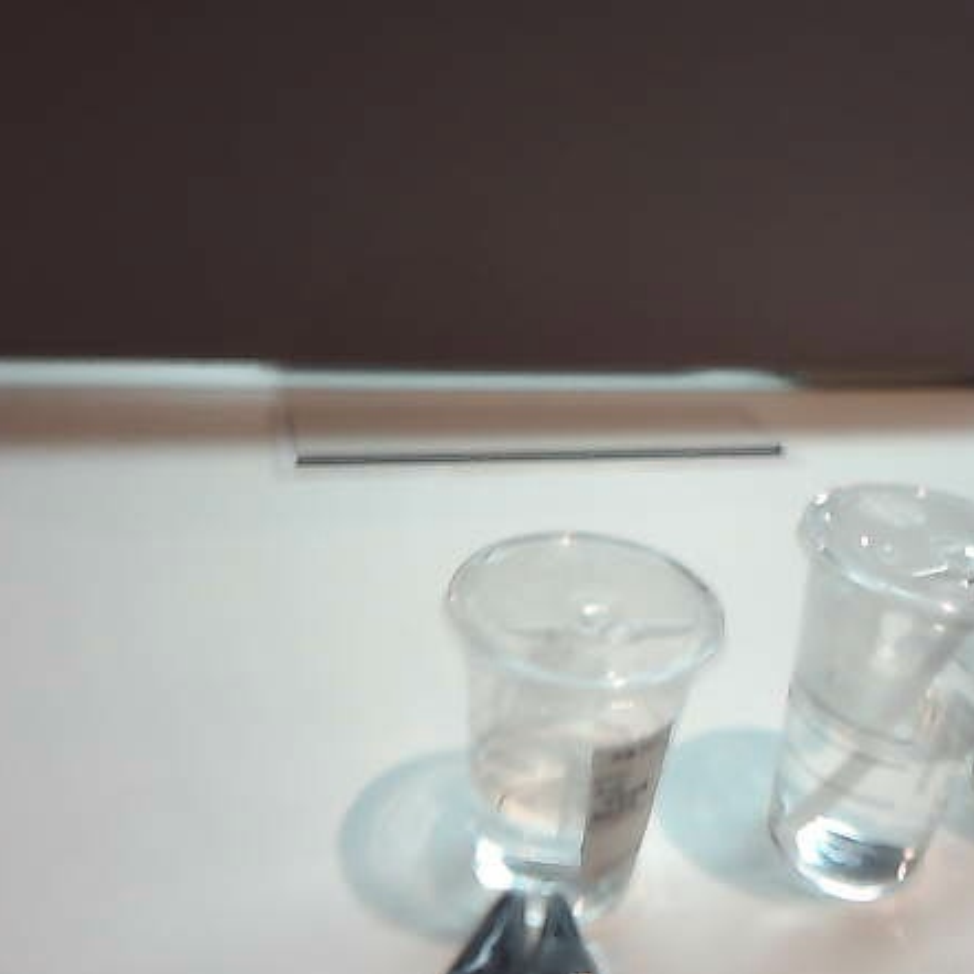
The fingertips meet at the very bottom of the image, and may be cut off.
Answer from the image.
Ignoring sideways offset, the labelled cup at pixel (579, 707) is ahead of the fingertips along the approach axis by 19 centimeters.
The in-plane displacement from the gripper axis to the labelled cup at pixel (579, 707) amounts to 1 centimeter left and 12 centimeters down.
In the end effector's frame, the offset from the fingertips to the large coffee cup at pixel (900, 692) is 10 centimeters right, 14 centimeters down and 22 centimeters forward.
